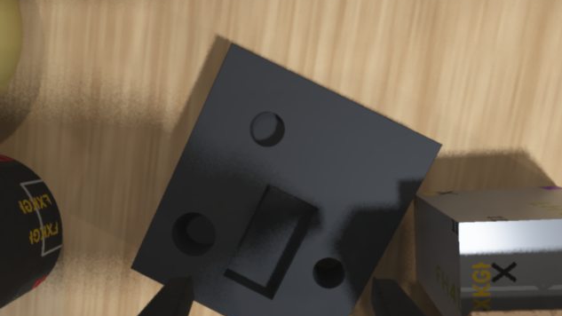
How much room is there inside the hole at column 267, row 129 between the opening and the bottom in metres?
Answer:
Approximately 0.009 meters
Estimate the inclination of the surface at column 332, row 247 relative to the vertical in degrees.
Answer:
Approximately 90 deg
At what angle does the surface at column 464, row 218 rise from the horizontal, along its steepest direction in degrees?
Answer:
Approximately 89 deg
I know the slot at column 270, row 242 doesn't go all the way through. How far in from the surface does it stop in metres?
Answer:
Approximately 0.009 meters
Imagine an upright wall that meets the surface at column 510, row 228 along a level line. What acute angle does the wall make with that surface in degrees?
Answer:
Approximately 90 deg
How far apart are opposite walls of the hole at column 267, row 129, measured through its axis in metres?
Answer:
Approximately 0.016 meters
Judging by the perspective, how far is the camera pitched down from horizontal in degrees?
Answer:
Approximately 83 deg
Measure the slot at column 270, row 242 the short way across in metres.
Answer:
Approximately 0.026 meters
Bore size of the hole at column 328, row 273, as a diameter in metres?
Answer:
Approximately 0.015 meters
